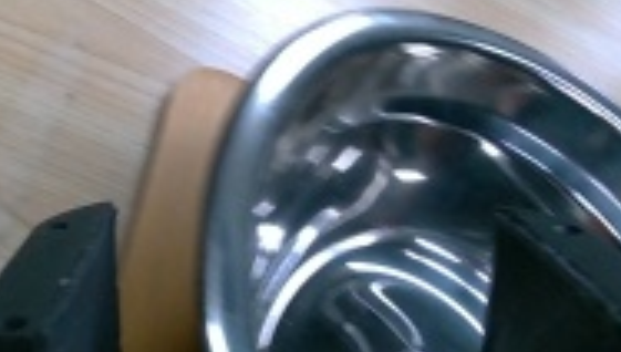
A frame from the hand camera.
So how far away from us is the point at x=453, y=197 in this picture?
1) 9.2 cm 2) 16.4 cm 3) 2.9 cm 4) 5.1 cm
2) 16.4 cm
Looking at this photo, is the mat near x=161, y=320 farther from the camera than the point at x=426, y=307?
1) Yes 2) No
2) No
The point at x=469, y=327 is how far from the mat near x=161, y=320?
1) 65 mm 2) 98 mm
1) 65 mm
